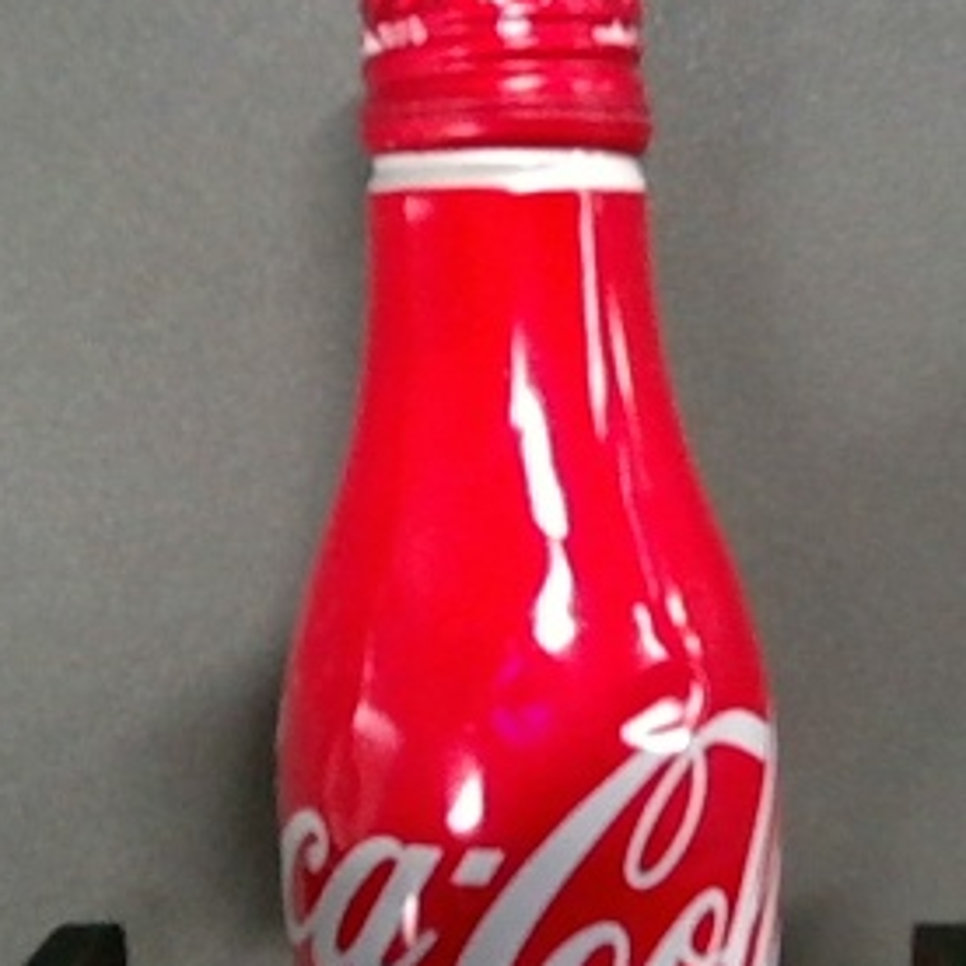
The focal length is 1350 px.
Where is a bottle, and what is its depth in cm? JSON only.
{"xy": [523, 722], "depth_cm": 11.9}
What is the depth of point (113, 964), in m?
0.14
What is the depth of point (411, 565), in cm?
12.5
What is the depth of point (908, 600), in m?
0.17
